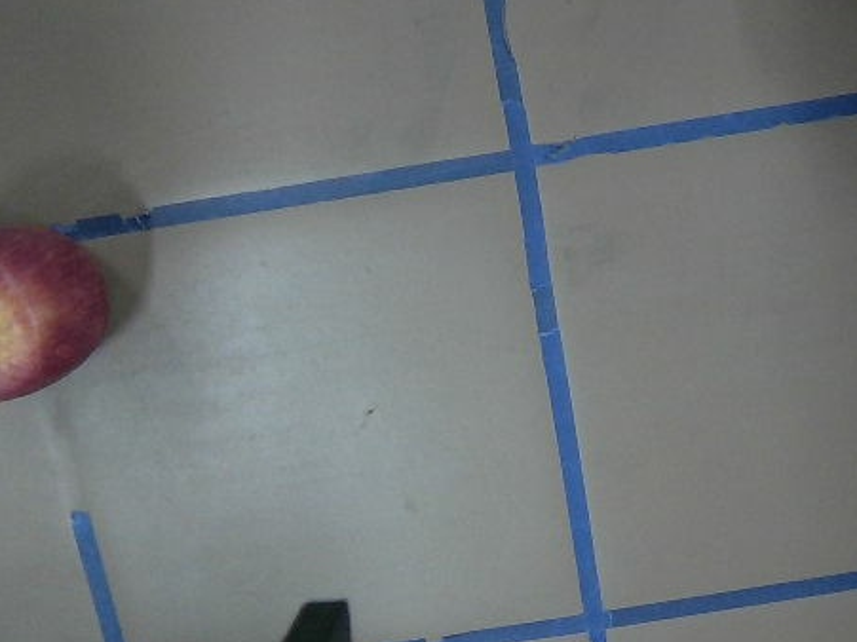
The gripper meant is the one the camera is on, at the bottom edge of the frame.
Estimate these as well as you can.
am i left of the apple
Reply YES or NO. NO
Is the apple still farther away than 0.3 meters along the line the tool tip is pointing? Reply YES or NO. NO
